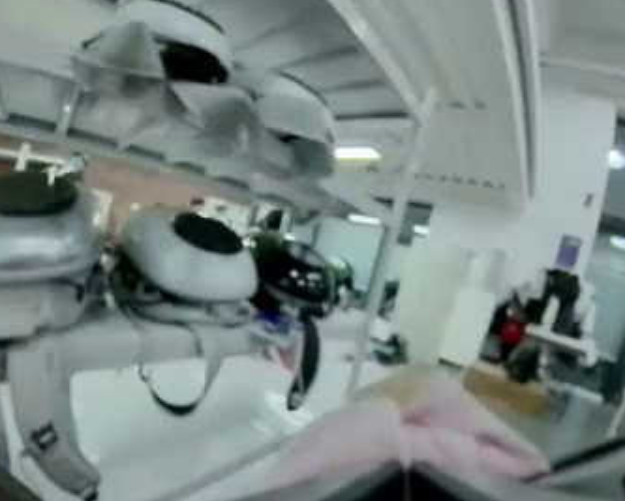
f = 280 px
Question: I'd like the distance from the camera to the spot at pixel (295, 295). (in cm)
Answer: 85.0

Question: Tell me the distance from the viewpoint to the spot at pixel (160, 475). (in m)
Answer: 0.547

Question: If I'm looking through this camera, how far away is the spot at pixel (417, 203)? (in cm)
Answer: 452.5

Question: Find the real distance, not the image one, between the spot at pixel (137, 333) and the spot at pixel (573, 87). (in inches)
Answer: 215.4

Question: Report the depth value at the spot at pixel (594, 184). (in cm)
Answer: 266.8

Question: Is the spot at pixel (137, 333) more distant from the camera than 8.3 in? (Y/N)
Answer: Y

